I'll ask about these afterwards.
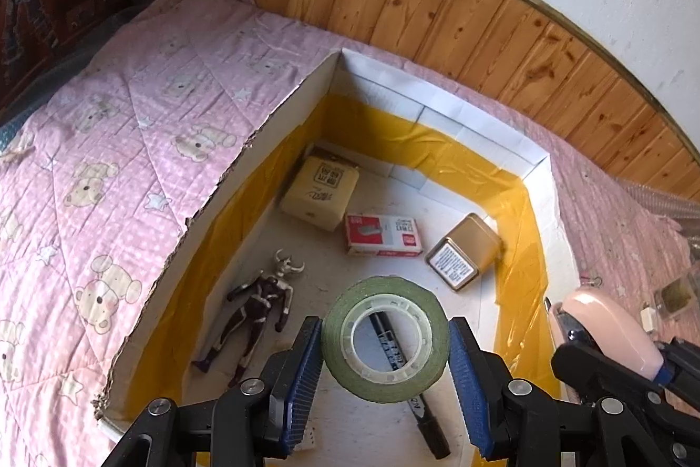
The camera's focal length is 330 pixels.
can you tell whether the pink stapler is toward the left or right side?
right
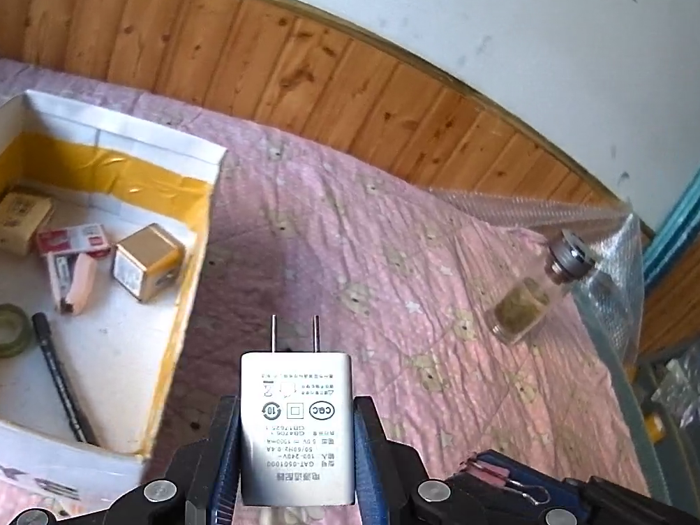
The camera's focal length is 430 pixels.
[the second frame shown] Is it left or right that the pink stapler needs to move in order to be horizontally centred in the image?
right
